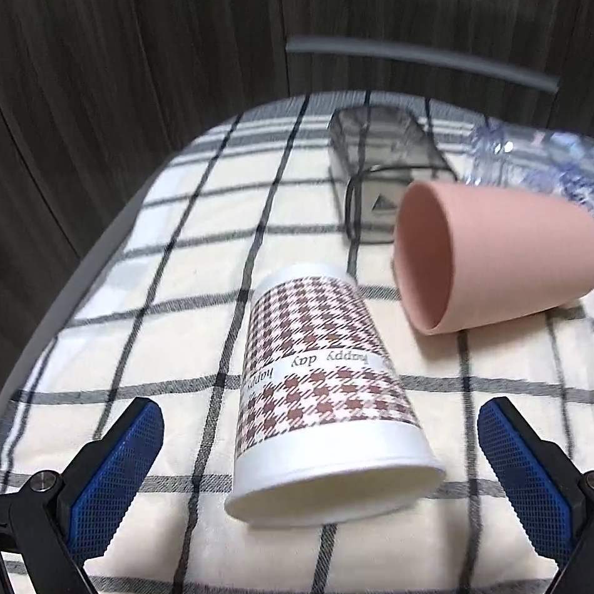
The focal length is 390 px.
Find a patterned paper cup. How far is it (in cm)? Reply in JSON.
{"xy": [330, 444], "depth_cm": 9.5}
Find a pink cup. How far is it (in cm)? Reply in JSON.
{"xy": [479, 255], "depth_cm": 14.5}
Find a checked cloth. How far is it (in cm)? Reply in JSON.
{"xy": [427, 591], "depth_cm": 11.6}
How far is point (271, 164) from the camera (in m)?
0.29
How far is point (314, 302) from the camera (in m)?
0.14
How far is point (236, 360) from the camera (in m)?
0.19
